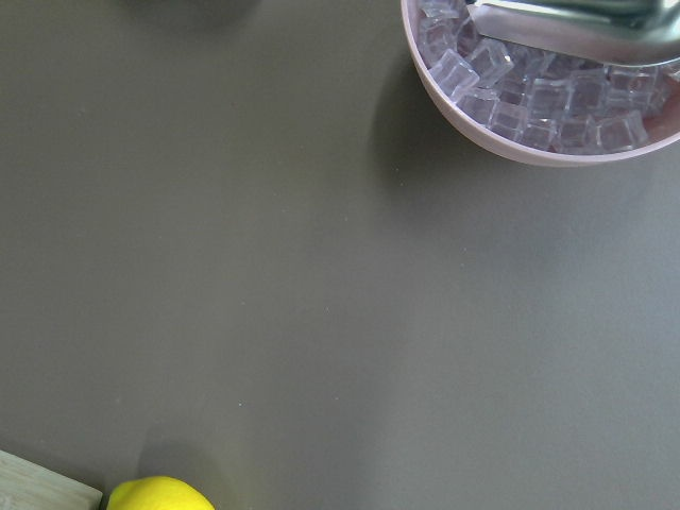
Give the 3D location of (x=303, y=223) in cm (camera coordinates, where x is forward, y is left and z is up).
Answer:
(37.3, 2.9, 2.3)

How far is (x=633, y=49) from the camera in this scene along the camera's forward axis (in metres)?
0.28

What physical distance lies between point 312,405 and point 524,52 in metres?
0.28

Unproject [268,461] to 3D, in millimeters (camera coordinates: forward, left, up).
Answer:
(359, 53, -152)

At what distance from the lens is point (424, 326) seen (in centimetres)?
35.7

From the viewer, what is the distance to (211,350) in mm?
370

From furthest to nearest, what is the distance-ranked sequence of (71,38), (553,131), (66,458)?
(71,38) > (66,458) > (553,131)

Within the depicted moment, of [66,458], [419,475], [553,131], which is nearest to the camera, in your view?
[553,131]

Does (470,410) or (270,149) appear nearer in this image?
(470,410)

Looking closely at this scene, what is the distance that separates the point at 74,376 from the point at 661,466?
429mm

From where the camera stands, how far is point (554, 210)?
35.7 cm

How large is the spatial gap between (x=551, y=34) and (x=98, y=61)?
34.5cm

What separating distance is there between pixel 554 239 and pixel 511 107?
10.2cm

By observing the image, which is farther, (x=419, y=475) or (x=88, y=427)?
(x=88, y=427)

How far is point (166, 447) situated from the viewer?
367 mm

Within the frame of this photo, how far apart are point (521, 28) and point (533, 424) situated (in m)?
0.26

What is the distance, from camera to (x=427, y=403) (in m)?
0.35

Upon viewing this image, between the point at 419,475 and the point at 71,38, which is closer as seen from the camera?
the point at 419,475

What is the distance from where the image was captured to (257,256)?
374mm

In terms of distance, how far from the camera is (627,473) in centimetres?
33.5

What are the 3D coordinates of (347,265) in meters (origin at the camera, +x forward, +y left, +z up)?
(0.367, -0.005, -0.009)

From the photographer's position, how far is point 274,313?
1.209ft

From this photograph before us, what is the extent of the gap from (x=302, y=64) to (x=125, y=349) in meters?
0.26
